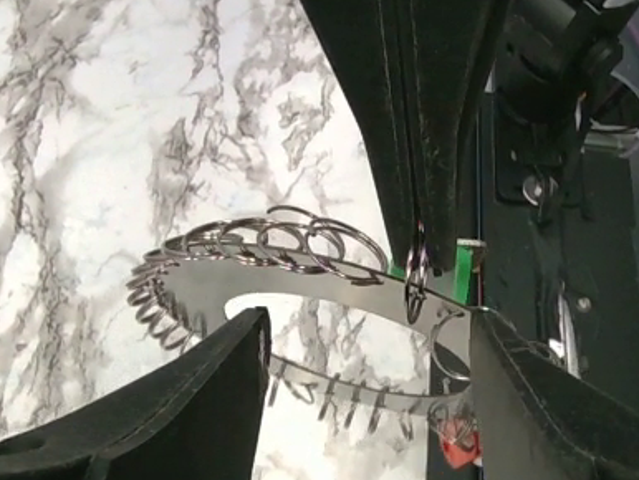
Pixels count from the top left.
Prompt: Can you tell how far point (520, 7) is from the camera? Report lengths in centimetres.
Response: 43.0 centimetres

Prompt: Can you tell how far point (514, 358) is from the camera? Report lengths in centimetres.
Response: 10.6 centimetres

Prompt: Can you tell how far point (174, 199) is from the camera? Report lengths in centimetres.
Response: 50.4 centimetres

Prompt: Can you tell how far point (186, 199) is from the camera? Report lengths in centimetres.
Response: 50.4 centimetres

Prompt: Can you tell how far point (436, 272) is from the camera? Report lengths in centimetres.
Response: 15.6 centimetres

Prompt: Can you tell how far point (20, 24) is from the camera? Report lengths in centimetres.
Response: 57.8 centimetres

